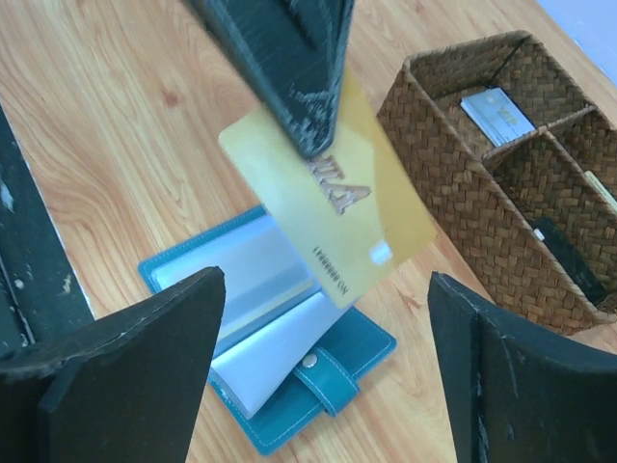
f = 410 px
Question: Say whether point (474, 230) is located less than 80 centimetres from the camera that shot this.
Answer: Yes.

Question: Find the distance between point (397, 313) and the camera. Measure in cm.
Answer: 32.1

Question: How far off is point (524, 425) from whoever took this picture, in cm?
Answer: 6.8

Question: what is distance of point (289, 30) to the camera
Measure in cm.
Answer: 13.2

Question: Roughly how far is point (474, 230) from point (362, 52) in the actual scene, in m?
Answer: 0.243

